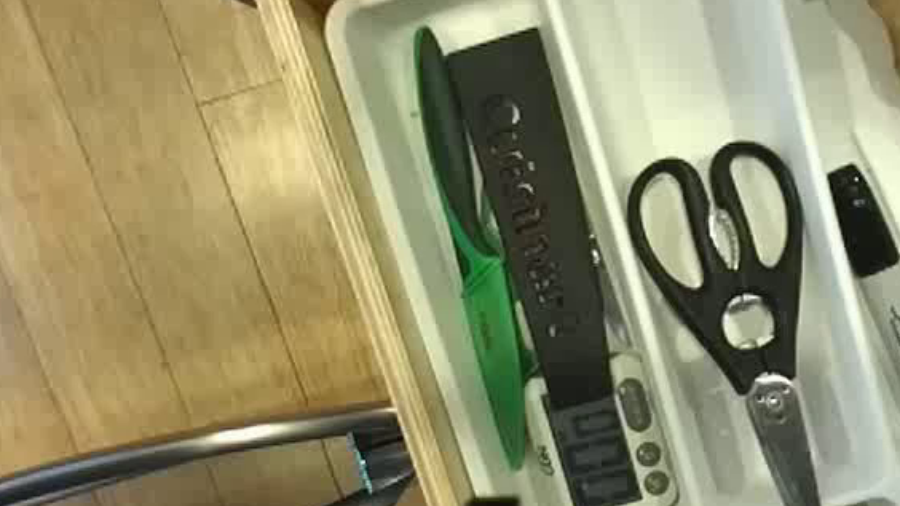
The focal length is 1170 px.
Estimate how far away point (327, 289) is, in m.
1.318
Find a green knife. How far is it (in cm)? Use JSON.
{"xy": [477, 243], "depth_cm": 54.5}
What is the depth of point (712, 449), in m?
0.564
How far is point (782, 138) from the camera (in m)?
0.540
